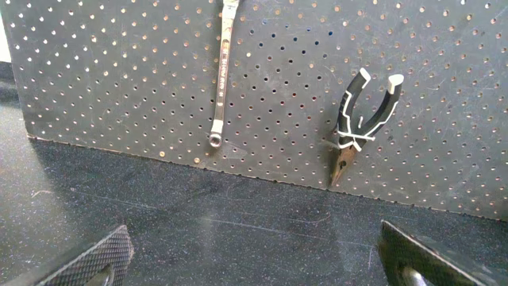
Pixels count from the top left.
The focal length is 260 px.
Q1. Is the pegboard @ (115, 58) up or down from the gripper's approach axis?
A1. up

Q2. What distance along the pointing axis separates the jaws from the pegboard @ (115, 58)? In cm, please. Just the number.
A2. 25.7

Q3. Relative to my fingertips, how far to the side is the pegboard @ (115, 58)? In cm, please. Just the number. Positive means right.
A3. -18.6

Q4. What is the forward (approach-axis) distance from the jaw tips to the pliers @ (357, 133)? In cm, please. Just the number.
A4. 21.7

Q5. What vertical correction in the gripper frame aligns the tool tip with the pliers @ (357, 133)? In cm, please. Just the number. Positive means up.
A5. -5.2

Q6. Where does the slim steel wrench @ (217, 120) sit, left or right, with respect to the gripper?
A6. left

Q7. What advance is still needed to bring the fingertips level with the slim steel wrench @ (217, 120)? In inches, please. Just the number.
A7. 9.6

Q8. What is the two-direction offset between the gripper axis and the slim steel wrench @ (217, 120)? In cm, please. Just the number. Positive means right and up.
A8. [-5.7, -5.1]

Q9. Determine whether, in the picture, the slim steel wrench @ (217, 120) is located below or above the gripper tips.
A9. above

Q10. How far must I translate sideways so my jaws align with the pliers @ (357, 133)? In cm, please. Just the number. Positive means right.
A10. +11.6

